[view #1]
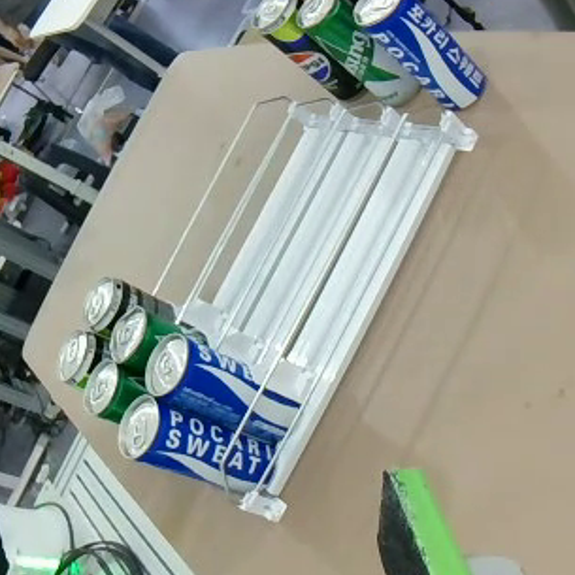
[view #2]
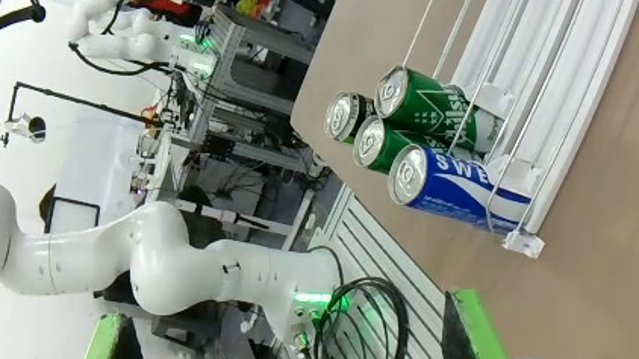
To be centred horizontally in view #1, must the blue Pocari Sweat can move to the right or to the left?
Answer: right
